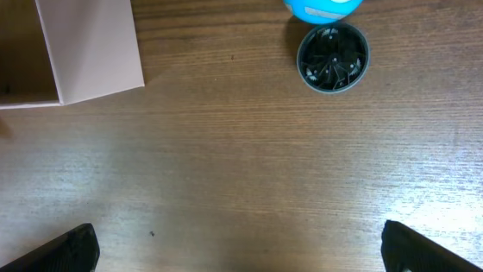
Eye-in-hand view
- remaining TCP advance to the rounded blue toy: 0.123m.
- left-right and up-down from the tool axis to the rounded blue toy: 0.054m right; 0.075m up.
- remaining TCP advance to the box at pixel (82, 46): 0.132m.
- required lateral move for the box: Left.
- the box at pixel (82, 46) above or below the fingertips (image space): Above.
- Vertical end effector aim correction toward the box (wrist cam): Up.
